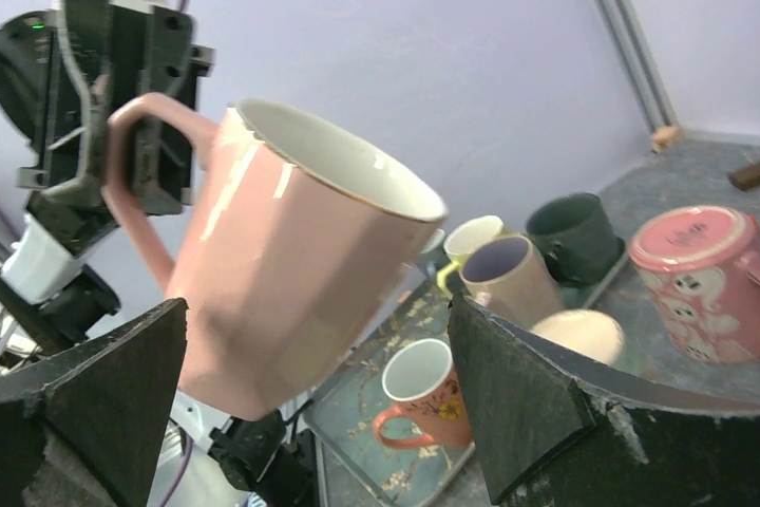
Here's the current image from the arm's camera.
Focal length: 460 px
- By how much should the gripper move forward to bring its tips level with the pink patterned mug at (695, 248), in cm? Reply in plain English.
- The remaining forward travel before the fingers are even with the pink patterned mug at (695, 248) is 15.5 cm.
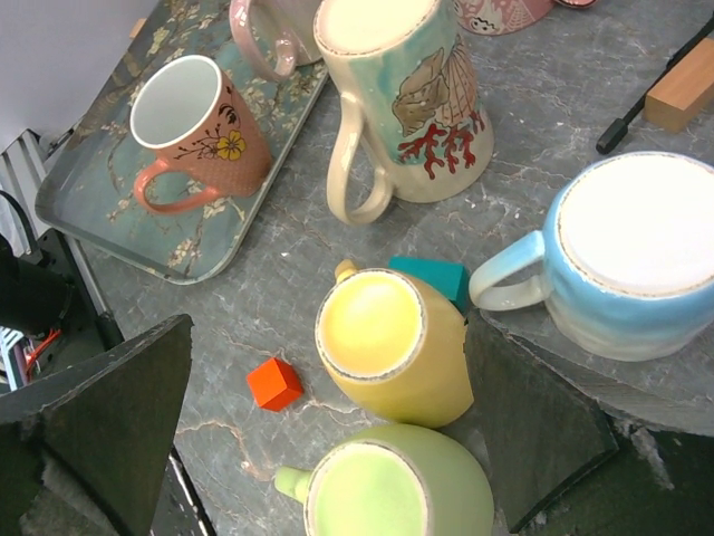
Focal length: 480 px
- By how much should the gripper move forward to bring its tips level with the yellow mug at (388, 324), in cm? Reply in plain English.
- The remaining forward travel before the fingers are even with the yellow mug at (388, 324) is 4.2 cm.
